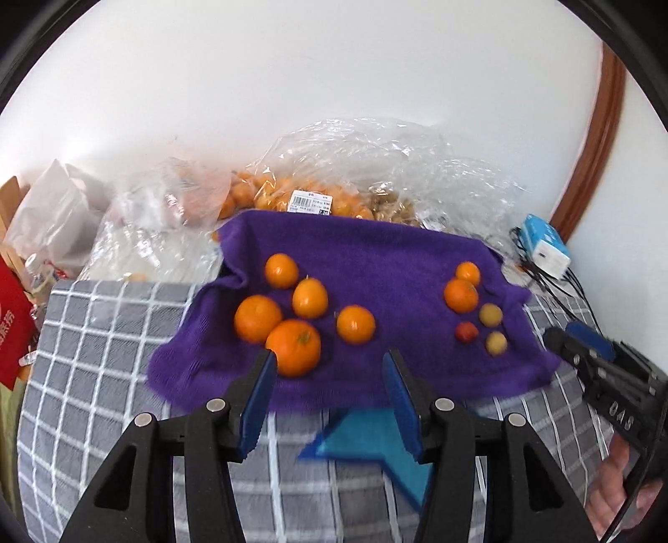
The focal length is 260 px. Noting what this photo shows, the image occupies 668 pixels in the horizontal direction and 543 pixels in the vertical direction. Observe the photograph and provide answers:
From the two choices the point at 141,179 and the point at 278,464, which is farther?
the point at 141,179

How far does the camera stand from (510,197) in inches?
13.21

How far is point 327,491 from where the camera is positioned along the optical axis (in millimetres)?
137

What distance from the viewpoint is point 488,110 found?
0.307 m

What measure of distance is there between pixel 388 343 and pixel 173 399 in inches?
7.10

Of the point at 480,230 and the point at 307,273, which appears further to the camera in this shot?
the point at 480,230

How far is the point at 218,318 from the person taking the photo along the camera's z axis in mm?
187

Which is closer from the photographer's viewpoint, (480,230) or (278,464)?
(278,464)

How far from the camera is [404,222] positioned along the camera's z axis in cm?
32.5

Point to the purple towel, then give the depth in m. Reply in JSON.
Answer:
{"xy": [376, 251], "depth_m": 0.307}

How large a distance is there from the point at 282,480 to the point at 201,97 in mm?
485

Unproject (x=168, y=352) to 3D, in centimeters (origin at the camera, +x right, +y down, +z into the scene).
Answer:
(-10.9, 4.2, 14.5)

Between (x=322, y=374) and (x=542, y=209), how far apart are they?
25.73 inches

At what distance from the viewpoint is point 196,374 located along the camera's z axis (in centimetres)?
14.3

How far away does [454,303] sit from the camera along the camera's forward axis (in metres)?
0.251

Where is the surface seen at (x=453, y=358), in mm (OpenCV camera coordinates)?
(119, 65, 221)

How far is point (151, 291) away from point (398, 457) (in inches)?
10.67

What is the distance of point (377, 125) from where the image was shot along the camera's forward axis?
28.7 cm
